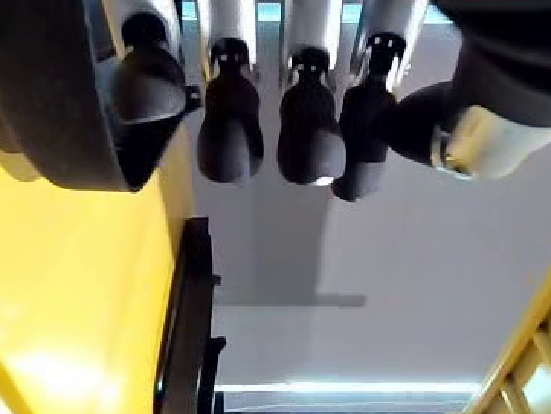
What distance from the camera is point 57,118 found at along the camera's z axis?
0.608ft

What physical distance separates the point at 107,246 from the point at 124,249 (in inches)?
1.59

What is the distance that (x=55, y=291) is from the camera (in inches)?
10.10

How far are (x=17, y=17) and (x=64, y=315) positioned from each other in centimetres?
16.8

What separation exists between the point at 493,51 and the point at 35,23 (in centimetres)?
15.8

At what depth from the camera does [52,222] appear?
0.250 metres

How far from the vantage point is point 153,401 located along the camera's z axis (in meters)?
0.499

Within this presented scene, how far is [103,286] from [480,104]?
0.300 m

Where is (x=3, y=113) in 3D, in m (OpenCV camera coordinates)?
(-0.110, -0.038, 0.187)

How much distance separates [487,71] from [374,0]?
0.051 metres

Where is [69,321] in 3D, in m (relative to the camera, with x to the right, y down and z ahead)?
(-0.120, 0.067, 0.276)

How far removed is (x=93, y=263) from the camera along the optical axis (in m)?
0.313

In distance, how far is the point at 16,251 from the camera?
0.700 feet

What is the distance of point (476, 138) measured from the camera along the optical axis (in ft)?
0.311

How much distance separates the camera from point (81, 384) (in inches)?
11.66

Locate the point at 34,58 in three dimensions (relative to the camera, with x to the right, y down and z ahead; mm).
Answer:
(-89, -55, 171)

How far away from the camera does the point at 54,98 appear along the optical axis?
0.180 m
